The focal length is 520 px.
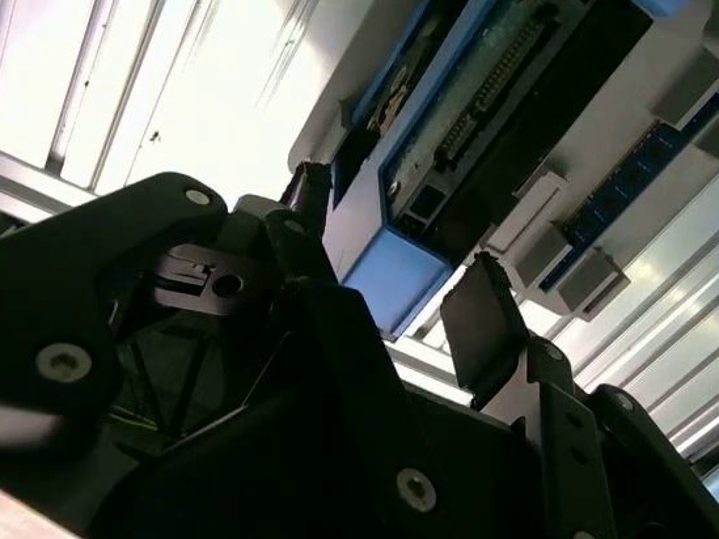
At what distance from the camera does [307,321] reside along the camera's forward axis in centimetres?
8.4

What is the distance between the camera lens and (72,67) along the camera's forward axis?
0.251 metres

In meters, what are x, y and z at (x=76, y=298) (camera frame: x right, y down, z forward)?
(-0.038, 0.004, 0.069)

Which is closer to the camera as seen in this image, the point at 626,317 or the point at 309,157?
the point at 309,157

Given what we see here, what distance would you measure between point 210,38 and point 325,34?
0.181 feet

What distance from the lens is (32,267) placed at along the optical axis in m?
0.070

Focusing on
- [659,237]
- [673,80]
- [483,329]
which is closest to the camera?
[483,329]

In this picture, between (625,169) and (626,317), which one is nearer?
(625,169)

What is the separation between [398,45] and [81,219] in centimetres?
18.3

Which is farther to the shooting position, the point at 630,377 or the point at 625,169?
the point at 630,377

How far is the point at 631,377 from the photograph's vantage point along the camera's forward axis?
37.9 cm

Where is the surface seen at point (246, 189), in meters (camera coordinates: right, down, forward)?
(-0.063, -0.045, 0.289)

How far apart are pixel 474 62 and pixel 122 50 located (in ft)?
0.639

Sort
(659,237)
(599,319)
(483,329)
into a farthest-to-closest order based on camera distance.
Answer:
(599,319)
(659,237)
(483,329)

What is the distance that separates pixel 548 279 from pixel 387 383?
24.0 centimetres

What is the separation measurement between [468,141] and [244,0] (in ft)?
0.564

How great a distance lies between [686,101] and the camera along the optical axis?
0.245m

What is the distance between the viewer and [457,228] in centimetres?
12.9

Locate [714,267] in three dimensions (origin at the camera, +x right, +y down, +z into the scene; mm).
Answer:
(228, -1, 329)

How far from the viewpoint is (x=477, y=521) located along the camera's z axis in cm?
7.2

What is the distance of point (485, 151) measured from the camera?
119 millimetres

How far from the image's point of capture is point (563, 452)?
0.083 m

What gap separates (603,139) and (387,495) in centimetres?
26.4
